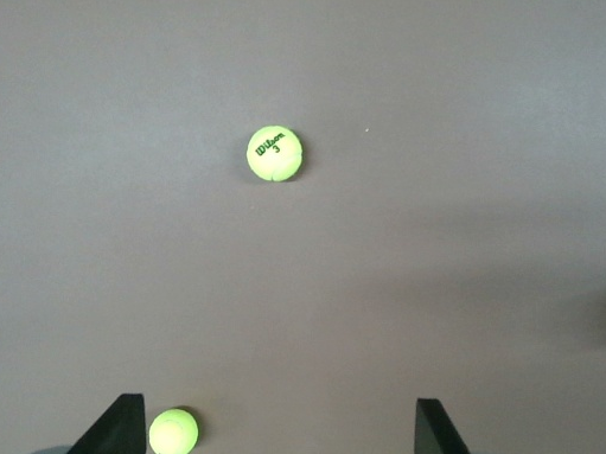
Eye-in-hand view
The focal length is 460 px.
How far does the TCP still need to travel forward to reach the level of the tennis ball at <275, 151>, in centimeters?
40.0 cm or so.
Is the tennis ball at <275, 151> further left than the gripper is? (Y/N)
Y.
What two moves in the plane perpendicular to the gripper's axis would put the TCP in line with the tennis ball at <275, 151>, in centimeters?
Move 3.1 cm to the left and 14.7 cm up.
